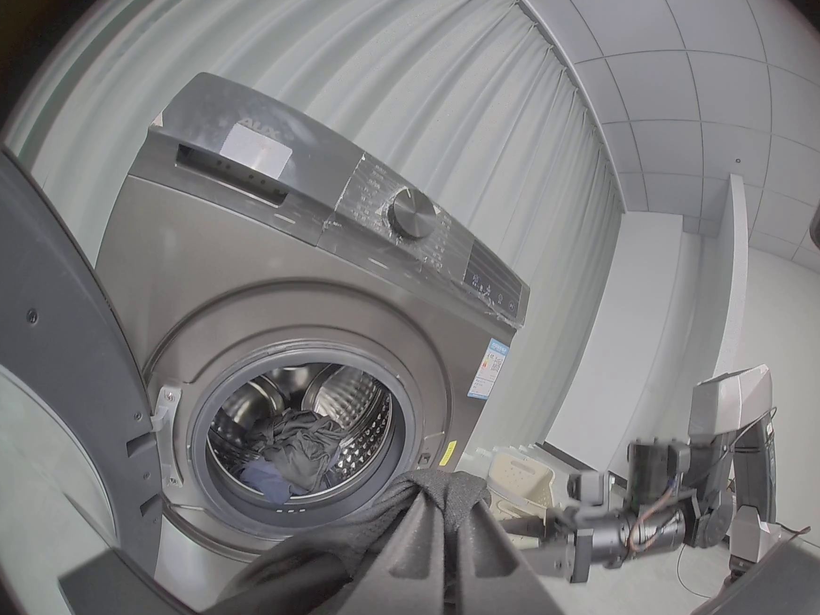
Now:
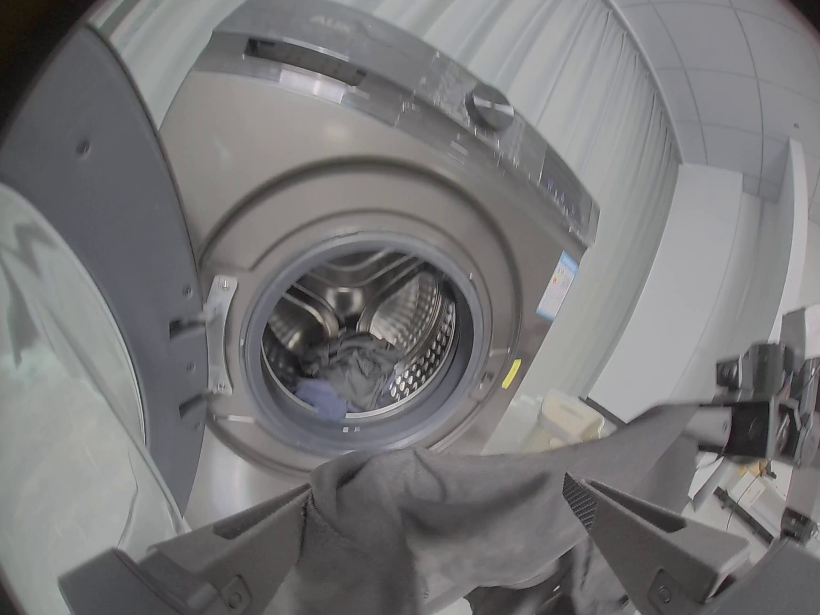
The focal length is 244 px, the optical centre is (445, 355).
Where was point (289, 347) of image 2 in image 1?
[237, 419]
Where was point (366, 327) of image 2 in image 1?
[311, 403]
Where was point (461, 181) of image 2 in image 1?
[385, 293]
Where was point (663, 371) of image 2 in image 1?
[614, 412]
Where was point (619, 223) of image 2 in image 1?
[562, 280]
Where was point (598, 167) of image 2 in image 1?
[540, 230]
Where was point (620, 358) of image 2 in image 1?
[572, 403]
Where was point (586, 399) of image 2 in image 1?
[543, 445]
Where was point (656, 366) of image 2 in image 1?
[607, 408]
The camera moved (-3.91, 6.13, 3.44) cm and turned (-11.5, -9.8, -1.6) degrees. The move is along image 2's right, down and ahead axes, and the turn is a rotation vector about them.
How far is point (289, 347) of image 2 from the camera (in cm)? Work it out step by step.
In image 1: (237, 419)
Lens distortion: too large to triangulate
Depth ~ 46.9 cm
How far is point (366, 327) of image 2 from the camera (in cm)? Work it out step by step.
In image 1: (311, 403)
Lens distortion: too large to triangulate
Depth ~ 55.0 cm
